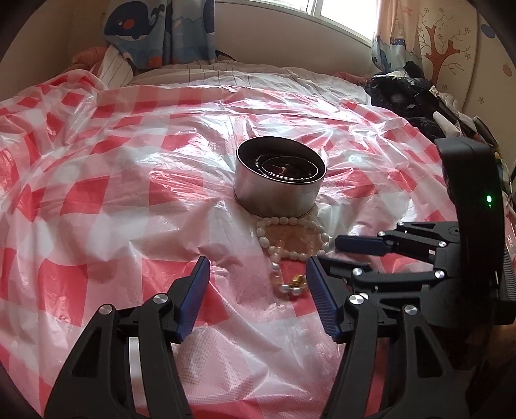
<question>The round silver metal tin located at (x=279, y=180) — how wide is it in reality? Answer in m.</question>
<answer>about 0.086 m</answer>
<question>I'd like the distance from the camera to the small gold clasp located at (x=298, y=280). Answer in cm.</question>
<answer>about 15.0 cm</answer>
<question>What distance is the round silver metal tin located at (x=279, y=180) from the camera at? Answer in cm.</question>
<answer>about 17.3 cm</answer>
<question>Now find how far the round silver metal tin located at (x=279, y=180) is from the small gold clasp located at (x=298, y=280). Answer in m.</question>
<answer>about 0.086 m</answer>
